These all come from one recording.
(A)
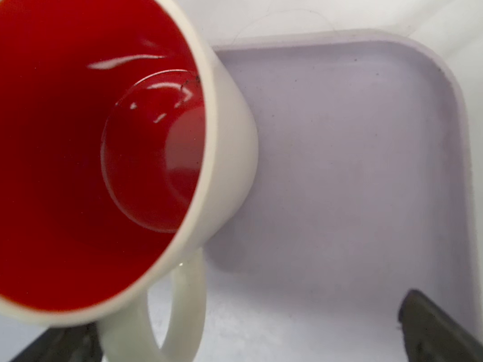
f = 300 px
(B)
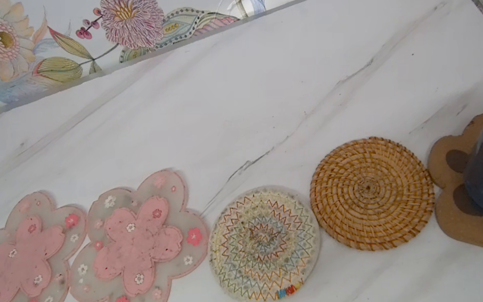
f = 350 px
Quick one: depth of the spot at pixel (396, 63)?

~0.384 m.

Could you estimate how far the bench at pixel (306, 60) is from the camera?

~0.425 m.

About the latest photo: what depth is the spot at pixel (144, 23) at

~0.534 m.

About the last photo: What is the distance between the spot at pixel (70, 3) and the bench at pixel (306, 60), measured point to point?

~0.331 m.

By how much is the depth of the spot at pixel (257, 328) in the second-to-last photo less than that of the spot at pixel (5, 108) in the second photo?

0.423 m.

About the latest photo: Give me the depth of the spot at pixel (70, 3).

~0.502 m.

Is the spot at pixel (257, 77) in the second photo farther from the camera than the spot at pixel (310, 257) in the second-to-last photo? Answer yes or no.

Yes.

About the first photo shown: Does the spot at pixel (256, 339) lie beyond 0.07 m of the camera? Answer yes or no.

Yes.

